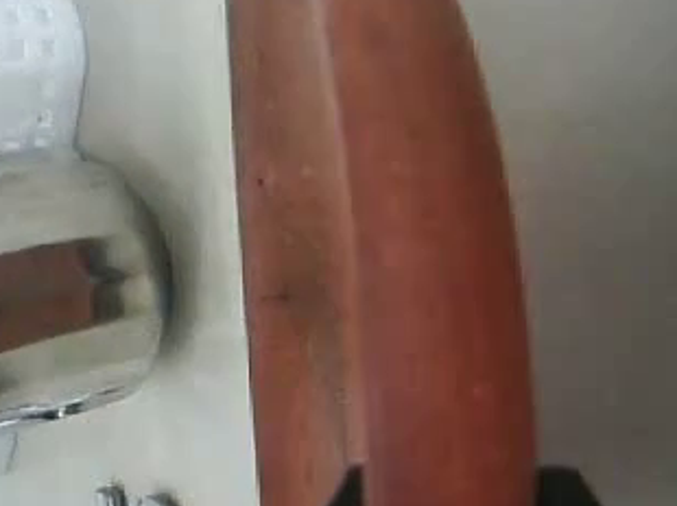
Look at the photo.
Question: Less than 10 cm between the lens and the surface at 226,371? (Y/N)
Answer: N

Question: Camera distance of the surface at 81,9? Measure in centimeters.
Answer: 27.6 cm, roughly.

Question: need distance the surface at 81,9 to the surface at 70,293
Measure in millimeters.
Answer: Looks like 75 mm.

